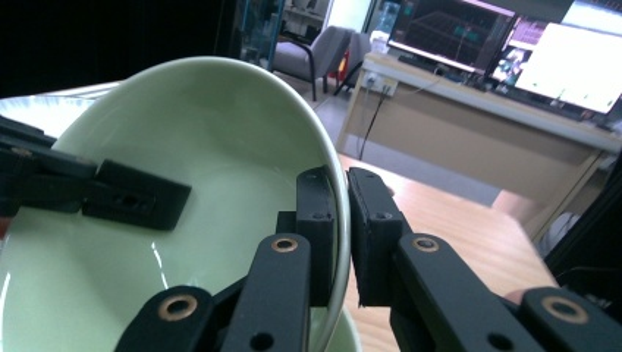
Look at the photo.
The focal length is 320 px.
the spot at (514, 172) z distance from camera: 163 centimeters
estimated depth of the spot at (189, 27): 138 centimeters
camera depth of the spot at (618, 192): 117 centimeters
closest to lens, the spot at (194, 63) or the spot at (599, 57): The spot at (194, 63)
farthest of the spot at (182, 170) and the spot at (499, 81): The spot at (499, 81)
the spot at (189, 27)–the spot at (618, 192) distance: 182 centimeters
point-to-point distance the spot at (499, 81)–the spot at (194, 63): 191 centimeters
distance between the spot at (599, 57) and the spot at (182, 170): 207 centimeters
